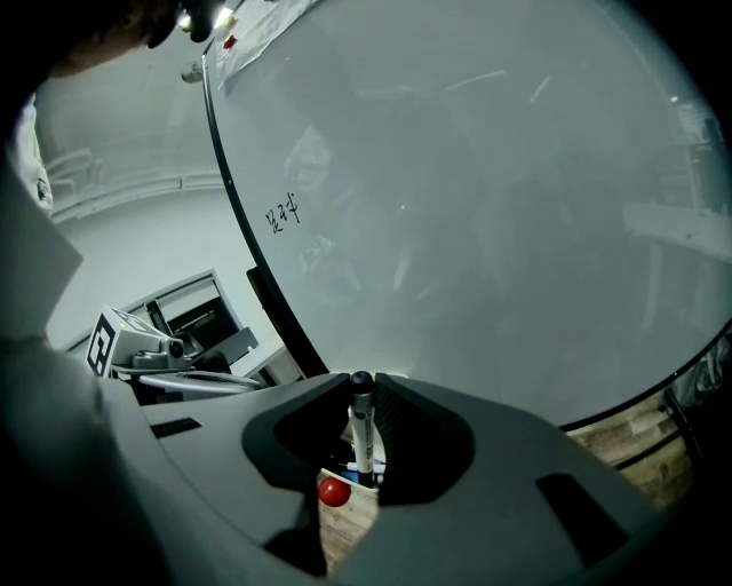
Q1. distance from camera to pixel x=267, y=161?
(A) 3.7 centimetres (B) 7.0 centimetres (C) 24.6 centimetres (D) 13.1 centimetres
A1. (D)

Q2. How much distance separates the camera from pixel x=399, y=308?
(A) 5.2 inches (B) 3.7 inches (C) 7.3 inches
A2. (A)

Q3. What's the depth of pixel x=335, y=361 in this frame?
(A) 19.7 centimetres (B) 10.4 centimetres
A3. (A)

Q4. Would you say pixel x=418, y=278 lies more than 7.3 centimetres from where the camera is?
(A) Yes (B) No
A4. (A)

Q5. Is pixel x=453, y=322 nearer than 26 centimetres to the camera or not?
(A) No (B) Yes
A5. (B)

